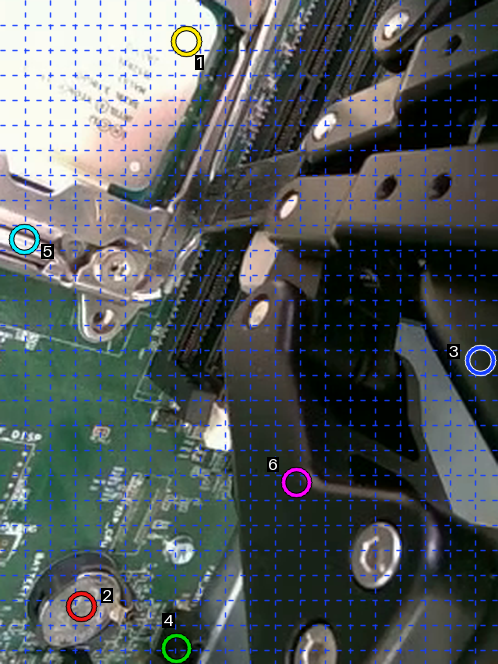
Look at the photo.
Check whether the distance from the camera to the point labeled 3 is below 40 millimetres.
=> No.
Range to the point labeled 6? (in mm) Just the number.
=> 89
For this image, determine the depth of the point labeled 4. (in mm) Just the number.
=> 196
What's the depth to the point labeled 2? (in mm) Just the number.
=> 174
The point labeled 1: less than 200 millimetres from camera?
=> Yes.
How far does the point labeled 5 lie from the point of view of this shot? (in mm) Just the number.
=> 134
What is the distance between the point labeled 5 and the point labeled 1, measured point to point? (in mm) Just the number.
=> 49
